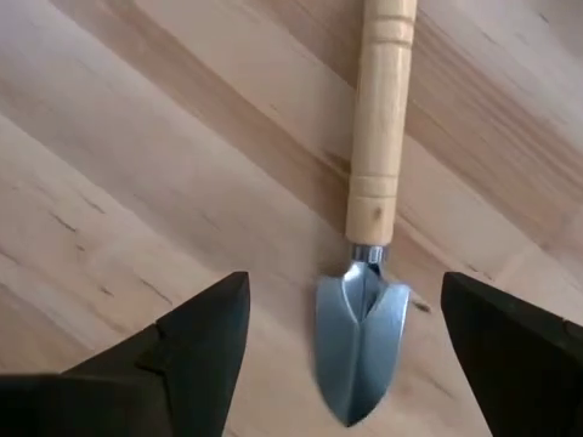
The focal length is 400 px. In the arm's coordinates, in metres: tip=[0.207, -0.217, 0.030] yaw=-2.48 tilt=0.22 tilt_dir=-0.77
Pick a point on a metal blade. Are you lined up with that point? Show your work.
Metal blade: pixel (360, 346)
Going straight down, the gripper lands at: (347, 254)
Gap right in the picture ≈ 0.006 m
Gap up in the picture ≈ -0.036 m
Picture right, in the arm's axes = (cos(yaw), sin(yaw)) = (cos(-2.48), sin(-2.48)) = (-0.789, -0.614)
Picture up, in the arm's axes = (-sin(yaw), cos(yaw)) = (0.614, -0.789)
Move = gap right * picture right + gap up * picture up = 0.006 * (-0.789, -0.614) + (-0.036) * (0.614, -0.789) = (-0.027, 0.025) m
Goal = tip + move = (0.207, -0.217) + (-0.027, 0.025) = (0.180, -0.192) m
Length of the move = sqrt((-0.027)^2 + 0.025^2) = 0.037 m
Lined up (within 0.02 m)? 0.037 >= 0.02, so no
